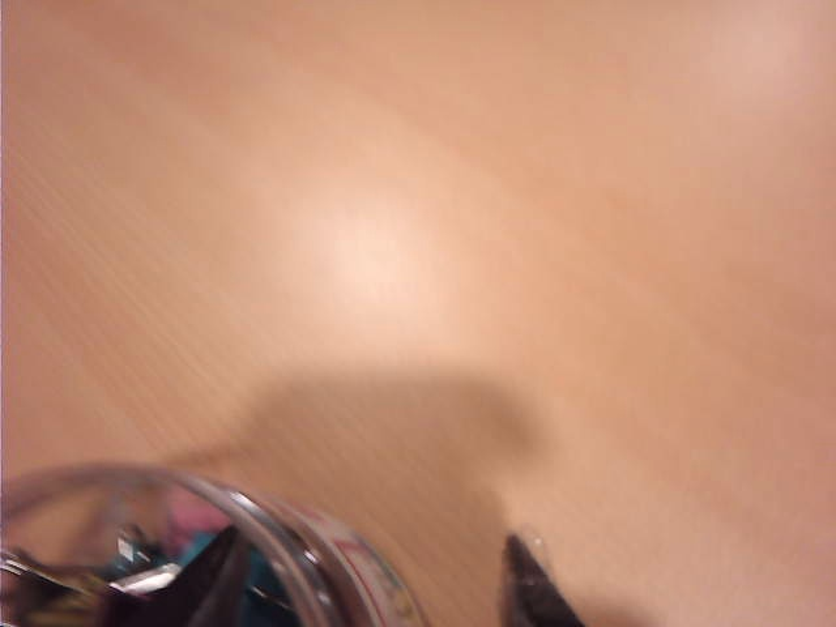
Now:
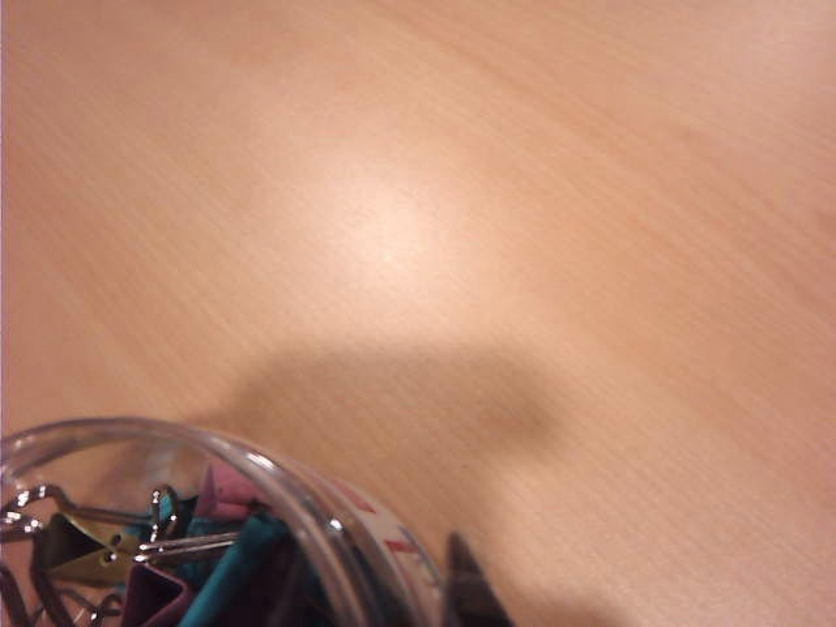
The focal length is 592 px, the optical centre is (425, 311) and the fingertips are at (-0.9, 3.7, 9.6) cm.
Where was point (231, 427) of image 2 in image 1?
[207, 464]
